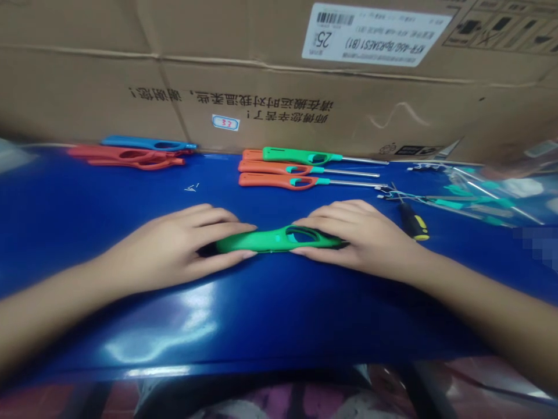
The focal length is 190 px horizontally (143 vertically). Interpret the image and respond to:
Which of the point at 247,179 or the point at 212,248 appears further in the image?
the point at 247,179

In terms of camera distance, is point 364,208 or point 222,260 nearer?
point 222,260

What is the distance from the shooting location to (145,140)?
30.1 cm

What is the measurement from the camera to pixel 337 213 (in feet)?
0.69

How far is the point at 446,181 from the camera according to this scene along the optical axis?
0.42 meters

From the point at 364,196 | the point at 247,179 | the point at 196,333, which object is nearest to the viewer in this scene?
the point at 196,333

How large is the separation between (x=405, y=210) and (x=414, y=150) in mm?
198

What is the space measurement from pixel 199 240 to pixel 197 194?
161 mm

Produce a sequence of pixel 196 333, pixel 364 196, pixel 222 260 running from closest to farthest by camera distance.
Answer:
pixel 222 260
pixel 196 333
pixel 364 196

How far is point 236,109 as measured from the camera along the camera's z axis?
0.917 feet

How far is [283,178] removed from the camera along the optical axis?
0.32 meters

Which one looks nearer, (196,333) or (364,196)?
(196,333)

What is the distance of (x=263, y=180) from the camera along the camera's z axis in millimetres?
308

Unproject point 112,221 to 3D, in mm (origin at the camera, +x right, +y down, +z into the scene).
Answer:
(-262, 25, 275)

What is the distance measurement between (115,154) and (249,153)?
21.5 centimetres

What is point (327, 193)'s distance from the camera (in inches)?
12.99

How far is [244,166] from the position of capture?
32.5 centimetres

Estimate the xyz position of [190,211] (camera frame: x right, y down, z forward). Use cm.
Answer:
(-9.2, 0.3, 18.7)

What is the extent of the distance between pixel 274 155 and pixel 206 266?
0.26 m

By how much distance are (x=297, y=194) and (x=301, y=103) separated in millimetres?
177

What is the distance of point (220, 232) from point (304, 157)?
0.26 m

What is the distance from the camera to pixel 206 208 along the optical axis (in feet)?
0.65

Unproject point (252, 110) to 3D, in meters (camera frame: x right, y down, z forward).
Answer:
(-0.041, -0.200, 0.284)
